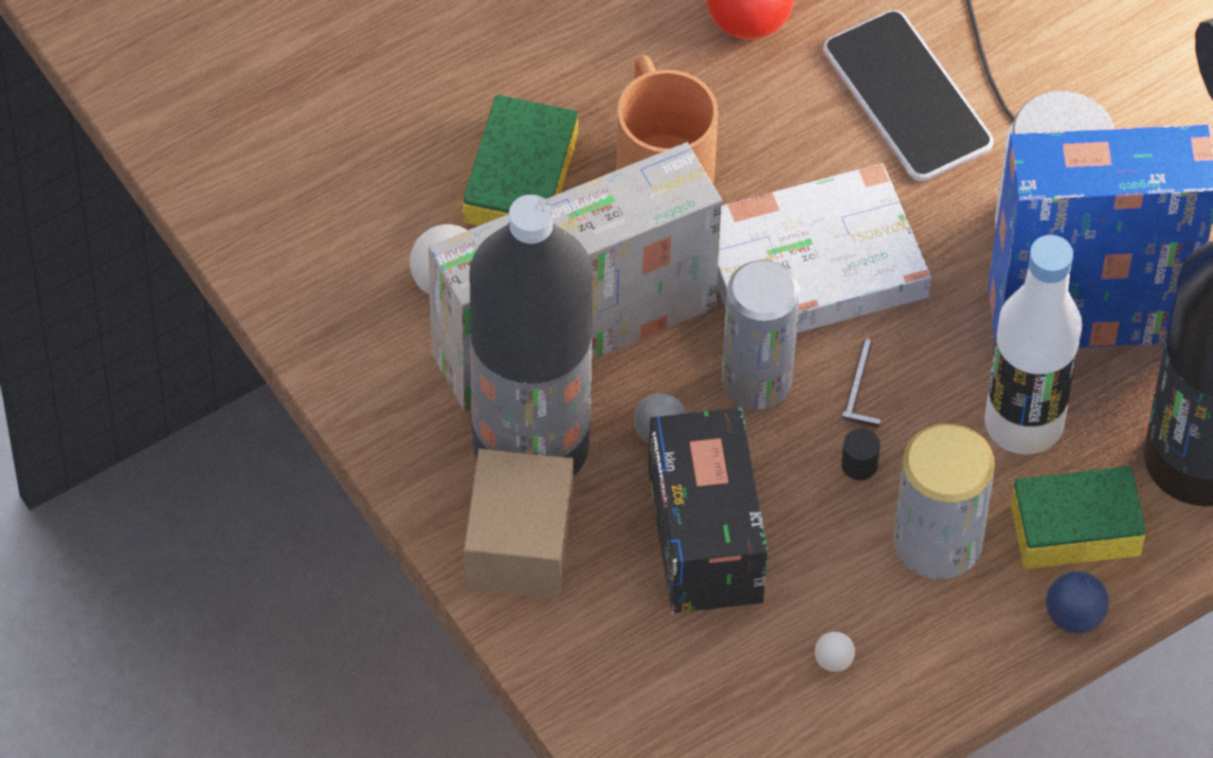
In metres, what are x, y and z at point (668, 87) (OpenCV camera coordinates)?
(0.048, -0.223, 3.844)

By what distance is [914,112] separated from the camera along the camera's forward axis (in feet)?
12.822

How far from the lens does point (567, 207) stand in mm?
3688

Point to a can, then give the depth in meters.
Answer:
(943, 501), 3.598 meters

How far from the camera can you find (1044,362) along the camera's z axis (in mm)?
3645

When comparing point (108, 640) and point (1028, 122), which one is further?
point (108, 640)

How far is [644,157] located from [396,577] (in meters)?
1.057

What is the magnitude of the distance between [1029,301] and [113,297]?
1244 mm

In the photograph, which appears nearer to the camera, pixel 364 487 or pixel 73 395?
pixel 364 487

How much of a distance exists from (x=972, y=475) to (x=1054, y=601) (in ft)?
0.396

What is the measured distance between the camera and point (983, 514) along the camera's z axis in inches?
143.35

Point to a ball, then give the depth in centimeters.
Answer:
[1077, 602], 364.2 centimeters

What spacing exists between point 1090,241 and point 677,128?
0.378m

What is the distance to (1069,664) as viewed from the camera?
144.25 inches

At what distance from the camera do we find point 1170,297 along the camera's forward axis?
3754mm

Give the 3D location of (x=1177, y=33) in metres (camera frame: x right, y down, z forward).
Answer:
(0.451, -0.273, 3.961)

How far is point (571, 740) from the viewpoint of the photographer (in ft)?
11.897

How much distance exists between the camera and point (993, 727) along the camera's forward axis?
3642 mm
